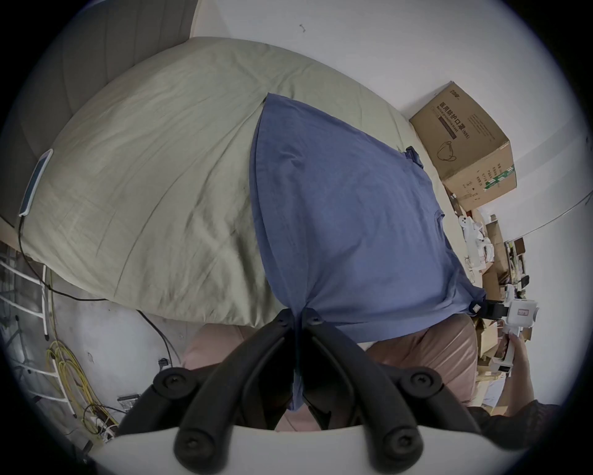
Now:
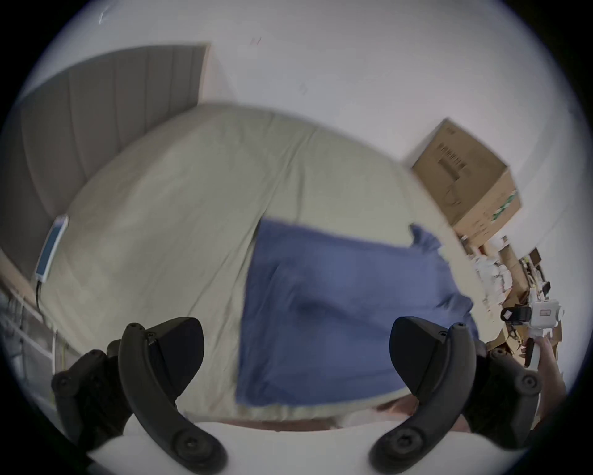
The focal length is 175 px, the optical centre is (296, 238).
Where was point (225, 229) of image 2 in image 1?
[209, 128]
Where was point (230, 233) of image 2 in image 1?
[213, 131]
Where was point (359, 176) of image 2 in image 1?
[352, 107]
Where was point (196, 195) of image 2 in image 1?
[182, 103]
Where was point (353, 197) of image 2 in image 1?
[344, 121]
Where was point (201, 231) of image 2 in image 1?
[184, 130]
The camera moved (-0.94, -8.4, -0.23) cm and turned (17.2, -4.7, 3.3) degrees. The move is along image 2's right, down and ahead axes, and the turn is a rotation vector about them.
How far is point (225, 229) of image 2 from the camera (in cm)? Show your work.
In image 1: (209, 128)
Lens distortion: too large to triangulate
Depth ≈ 29.5 cm
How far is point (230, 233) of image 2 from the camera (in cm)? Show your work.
In image 1: (213, 131)
Lens distortion: too large to triangulate
Depth ≈ 29.5 cm
